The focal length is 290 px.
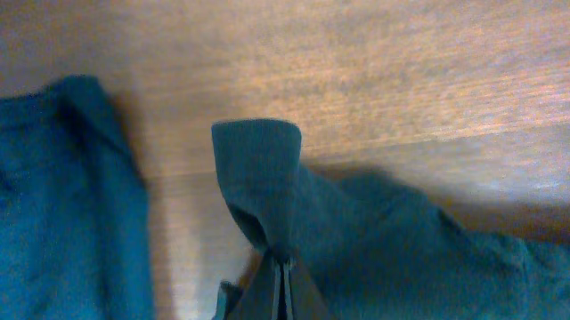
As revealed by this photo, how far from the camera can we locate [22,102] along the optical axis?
0.489 feet

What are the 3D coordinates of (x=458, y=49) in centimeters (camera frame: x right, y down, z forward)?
(9.5, -6.1, 15.7)

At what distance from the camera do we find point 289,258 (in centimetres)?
8.4

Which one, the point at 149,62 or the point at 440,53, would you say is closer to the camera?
the point at 440,53

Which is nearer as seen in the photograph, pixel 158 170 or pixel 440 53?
pixel 440 53

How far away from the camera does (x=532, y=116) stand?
5.95 inches

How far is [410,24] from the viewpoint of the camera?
0.162 metres

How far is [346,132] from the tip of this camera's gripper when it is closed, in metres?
0.094

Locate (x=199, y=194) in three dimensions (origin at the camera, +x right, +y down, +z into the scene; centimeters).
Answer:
(-5.3, 2.1, 17.9)

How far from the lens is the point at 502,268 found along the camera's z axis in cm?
13.9

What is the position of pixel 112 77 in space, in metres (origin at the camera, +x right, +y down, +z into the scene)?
(-0.115, -0.055, 0.190)

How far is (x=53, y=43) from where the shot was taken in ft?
0.649

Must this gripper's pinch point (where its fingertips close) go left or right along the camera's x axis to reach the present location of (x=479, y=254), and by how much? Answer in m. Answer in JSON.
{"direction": "right", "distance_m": 0.098}

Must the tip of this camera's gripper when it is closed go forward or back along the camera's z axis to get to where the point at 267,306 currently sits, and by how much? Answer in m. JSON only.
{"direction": "back", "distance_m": 0.036}

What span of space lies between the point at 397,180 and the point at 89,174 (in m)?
0.179

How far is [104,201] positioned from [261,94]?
0.112 m

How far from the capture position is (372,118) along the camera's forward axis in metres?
0.164

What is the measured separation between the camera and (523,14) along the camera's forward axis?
6.01 inches

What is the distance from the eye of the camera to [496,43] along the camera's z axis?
15.4cm

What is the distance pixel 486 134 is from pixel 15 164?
247 millimetres

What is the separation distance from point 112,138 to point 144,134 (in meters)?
0.018

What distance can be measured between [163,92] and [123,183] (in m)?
0.061

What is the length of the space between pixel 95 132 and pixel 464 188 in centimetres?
21.3

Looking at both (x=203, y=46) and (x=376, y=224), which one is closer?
(x=376, y=224)

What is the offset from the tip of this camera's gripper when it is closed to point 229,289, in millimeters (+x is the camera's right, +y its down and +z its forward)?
(-33, 44, 78)
